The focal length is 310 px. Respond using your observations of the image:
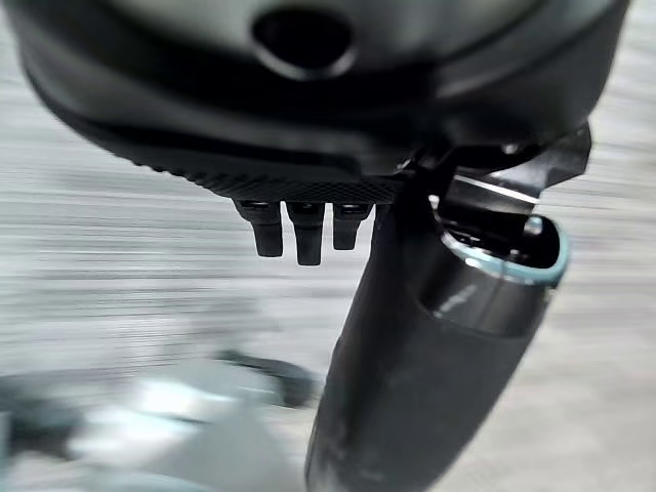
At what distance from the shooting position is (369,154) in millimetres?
63

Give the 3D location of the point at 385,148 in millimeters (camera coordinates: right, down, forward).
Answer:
(9, -22, 61)

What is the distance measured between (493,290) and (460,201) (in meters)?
0.02

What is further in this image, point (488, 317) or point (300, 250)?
point (300, 250)

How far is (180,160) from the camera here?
0.06 meters

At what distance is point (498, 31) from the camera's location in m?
0.04

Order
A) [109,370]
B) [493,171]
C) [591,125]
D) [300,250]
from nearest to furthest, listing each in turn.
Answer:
[493,171] → [300,250] → [109,370] → [591,125]

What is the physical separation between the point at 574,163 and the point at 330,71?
5.6 centimetres

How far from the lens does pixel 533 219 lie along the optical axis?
70mm

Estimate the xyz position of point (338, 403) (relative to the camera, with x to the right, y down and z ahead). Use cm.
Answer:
(-0.1, 4.7, 10.0)

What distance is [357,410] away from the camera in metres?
0.09

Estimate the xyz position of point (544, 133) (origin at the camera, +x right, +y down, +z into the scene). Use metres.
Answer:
(0.040, -0.025, 0.061)

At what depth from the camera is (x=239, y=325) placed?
1.770 feet

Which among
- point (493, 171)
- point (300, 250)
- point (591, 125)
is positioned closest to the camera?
point (493, 171)

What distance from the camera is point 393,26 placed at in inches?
1.65

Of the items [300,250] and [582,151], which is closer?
[582,151]

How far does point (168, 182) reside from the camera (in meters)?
0.52

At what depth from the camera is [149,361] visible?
1.628 feet

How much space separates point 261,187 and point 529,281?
0.06 m

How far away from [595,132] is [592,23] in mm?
850

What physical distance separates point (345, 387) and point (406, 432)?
0.069ft

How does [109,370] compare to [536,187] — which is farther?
[109,370]

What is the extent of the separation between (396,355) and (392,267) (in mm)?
23
